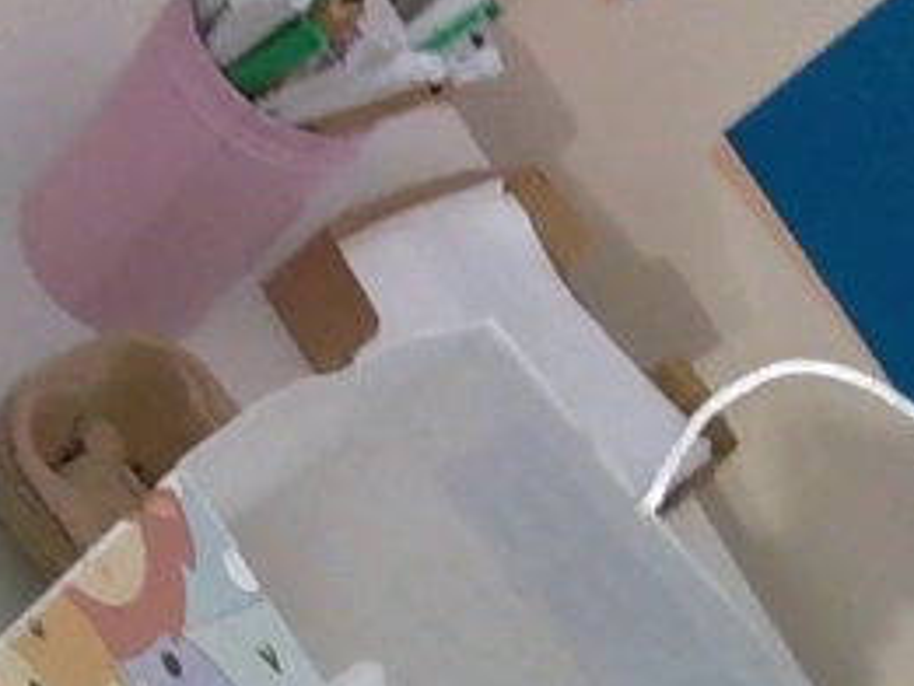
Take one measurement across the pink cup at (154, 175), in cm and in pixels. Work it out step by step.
Physical size ≈ 9.7 cm
Endpoints: (89, 123), (261, 261)
Size in pixels = √((261 − 89)² + (261 − 123)²) = 221 px
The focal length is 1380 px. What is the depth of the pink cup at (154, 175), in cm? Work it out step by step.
Depth = focal length × physical size ÷ size in pixels = 1380 × 9.7 ÷ 221 = 60.6 cm
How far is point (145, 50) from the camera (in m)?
0.582
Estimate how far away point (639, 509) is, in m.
0.334
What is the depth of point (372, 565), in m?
0.390
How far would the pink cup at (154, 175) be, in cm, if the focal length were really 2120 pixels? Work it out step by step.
Depth = focal length × physical size ÷ size in pixels = 2120 × 9.7 ÷ 221 = 93.0 cm
